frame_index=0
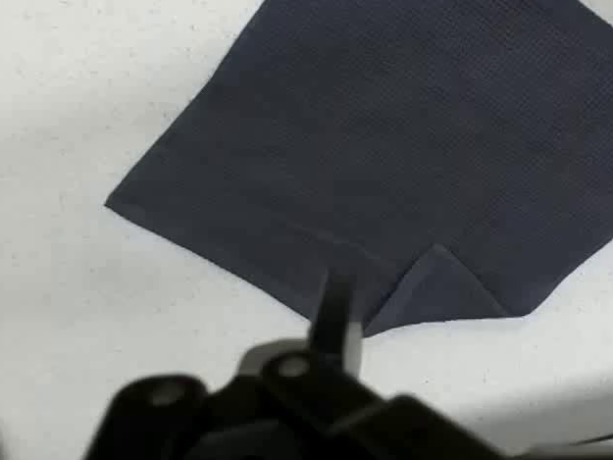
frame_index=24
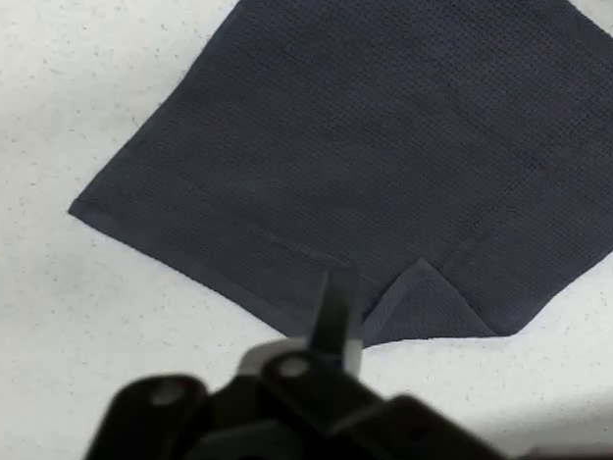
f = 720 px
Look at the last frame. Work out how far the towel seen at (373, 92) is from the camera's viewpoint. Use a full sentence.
Seen from the camera, the towel seen at (373, 92) lies at a depth of 50.1 cm.
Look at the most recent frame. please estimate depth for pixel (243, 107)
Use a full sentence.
Relative to the camera, pixel (243, 107) sits at a depth of 51.8 cm.
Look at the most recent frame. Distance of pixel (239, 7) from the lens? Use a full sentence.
Looking through the camera, pixel (239, 7) is about 48.1 cm away.
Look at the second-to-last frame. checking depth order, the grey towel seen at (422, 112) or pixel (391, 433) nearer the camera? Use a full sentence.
Of the grey towel seen at (422, 112) and pixel (391, 433), nearest the camera position is pixel (391, 433).
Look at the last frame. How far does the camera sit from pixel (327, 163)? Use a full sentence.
The estimated depth of pixel (327, 163) from the camera is 53.4 cm.
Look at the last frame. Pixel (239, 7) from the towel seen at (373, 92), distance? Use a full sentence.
A straight line from pixel (239, 7) to the towel seen at (373, 92) would be 10.5 cm long.
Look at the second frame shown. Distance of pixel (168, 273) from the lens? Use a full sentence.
Pixel (168, 273) has a depth from the camera of 60.5 cm.
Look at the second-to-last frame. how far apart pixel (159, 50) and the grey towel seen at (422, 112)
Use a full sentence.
Pixel (159, 50) and the grey towel seen at (422, 112) sit about 19.8 cm from each other.
